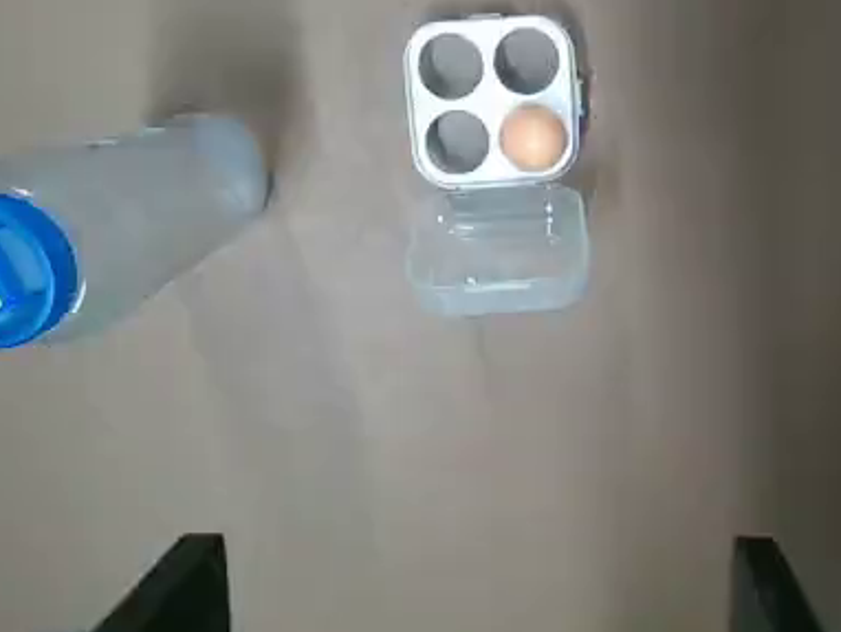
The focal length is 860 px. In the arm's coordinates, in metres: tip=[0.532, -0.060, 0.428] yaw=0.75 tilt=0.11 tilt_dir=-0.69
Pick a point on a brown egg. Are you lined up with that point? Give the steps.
Brown egg: at (533, 133)
Where the gripper would land: (517, 206)
Offset right in the image ≈ 0.010 m
Offset up in the image ≈ 0.046 m
Image right, in the arm's axes = (cos(yaw), sin(yaw)) = (cos(0.75), sin(0.75)) = (0.732, 0.682)
Image up, in the arm's axes = (-sin(yaw), cos(yaw)) = (-0.682, 0.732)
Move = offset right × image right + offset up × image up = 0.010 × (0.732, 0.682) + 0.046 × (-0.682, 0.732) = (-0.024, 0.040) m
Goal = tip + move = (0.532, -0.060) + (-0.024, 0.040) = (0.508, -0.020) m
Distance to move = √((-0.024)² + 0.040²) = 0.047 m
Lined up (within 0.02 m)? 0.047 ≥ 0.02, so no
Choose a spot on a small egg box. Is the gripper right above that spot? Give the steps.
Small egg box: at (485, 67)
Where the gripper would land: (517, 206)
Offset right in the image ≈ -0.019 m
Offset up in the image ≈ 0.085 m
Image right, in the arm's axes = (cos(yaw), sin(yaw)) = (cos(0.75), sin(0.75)) = (0.732, 0.682)
Image up, in the arm's axes = (-sin(yaw), cos(yaw)) = (-0.682, 0.732)
Move = offset right × image right + offset up × image up = -0.019 × (0.732, 0.682) + 0.085 × (-0.682, 0.732) = (-0.072, 0.049) m
Goal = tip + move = (0.532, -0.060) + (-0.072, 0.049) = (0.460, -0.011) m
Distance to move = √((-0.072)² + 0.049²) = 0.087 m
Lined up (within 0.02 m)? 0.087 ≥ 0.02, so no
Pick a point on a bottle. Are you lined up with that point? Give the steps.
Bottle: at (53, 238)
Where the gripper would land: (517, 206)
Offset right in the image ≈ -0.187 m
Offset up in the image ≈ 0.018 m (as if seen from straight overhead; perspective puts the point's pixel below the landing spot)
Image right, in the arm's axes = (cos(yaw), sin(yaw)) = (cos(0.75), sin(0.75)) = (0.732, 0.682)
Image up, in the arm's axes = (-sin(yaw), cos(yaw)) = (-0.682, 0.732)
Move = offset right × image right + offset up × image up = -0.187 × (0.732, 0.682) + 0.018 × (-0.682, 0.732) = (-0.149, -0.114) m
Goal = tip + move = (0.532, -0.060) + (-0.149, -0.114) = (0.383, -0.174) m
Distance to move = √((-0.149)² + (-0.114)²) = 0.188 m
Lined up (within 0.02 m)? 0.188 ≥ 0.02, so no
